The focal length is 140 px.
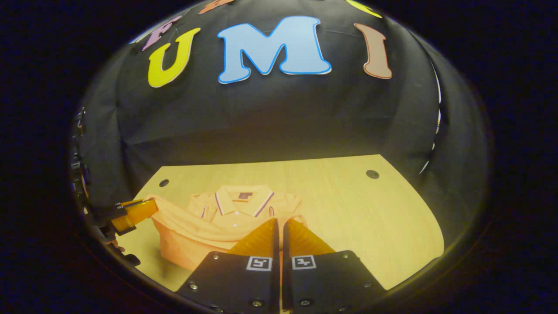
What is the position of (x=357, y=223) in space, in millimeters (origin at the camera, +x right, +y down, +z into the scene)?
(196, 180, 279)

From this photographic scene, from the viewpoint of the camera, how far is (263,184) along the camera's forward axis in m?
0.45

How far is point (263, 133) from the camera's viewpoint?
1.548 ft

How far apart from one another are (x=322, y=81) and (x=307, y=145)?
0.27m

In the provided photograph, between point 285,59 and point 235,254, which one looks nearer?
point 235,254

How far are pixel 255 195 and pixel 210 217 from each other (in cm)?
15.1

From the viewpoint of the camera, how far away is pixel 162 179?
1.555ft

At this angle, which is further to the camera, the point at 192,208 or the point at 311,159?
the point at 311,159

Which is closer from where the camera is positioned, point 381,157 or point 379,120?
point 379,120

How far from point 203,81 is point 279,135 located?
349mm

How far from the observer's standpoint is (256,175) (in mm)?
490

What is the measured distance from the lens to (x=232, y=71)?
12.87 inches

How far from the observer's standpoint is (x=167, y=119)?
0.41 metres

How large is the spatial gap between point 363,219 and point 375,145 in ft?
1.28

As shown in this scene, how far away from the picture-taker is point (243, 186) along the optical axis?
0.42 meters

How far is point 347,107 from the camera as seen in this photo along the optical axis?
0.40 meters

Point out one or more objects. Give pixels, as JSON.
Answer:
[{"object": "shirt", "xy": [196, 235]}]

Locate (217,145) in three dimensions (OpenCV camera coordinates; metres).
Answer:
(-0.239, -0.067, 0.501)
